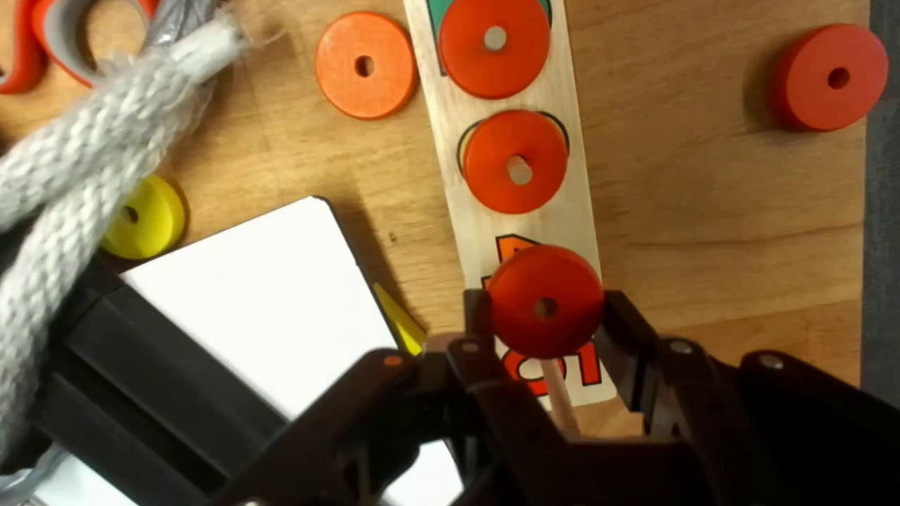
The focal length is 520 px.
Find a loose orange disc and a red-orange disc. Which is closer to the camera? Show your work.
Loose orange disc: at (344, 67), depth ≈ 18.4 cm
Red-orange disc: at (545, 286), depth ≈ 15.3 cm
Comparison: 15.3 < 18.4
Closer to the camera: red-orange disc
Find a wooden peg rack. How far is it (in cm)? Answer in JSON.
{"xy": [555, 228], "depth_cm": 20.4}
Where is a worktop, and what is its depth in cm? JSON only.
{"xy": [704, 210], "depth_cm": 20.7}
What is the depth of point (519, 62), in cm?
18.0
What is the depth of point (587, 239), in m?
0.205
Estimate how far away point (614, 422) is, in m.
0.234
